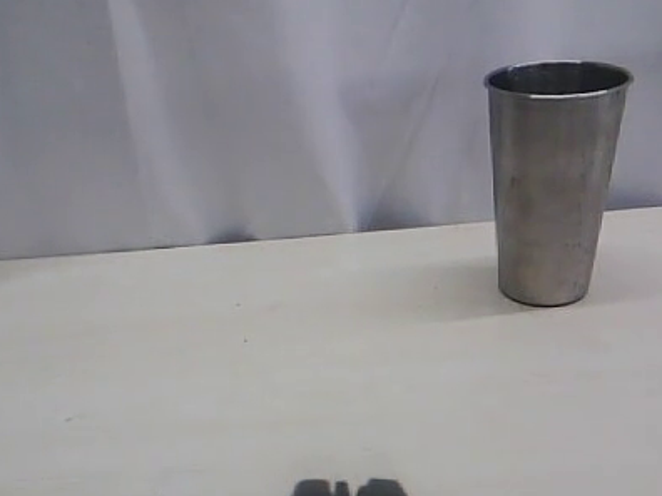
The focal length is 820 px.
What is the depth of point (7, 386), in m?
0.507
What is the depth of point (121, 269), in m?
0.642
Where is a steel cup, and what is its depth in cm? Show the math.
Location: (552, 181)
Edges: (559, 62), (559, 306)
Size in the image = 306 - 62 = 244 px
Real size ≈ 16.2 cm
Distance from the camera = focal length * real size / size in the image = 820 * 16.2 / 244 = 54.4 cm
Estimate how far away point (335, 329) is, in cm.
54.3
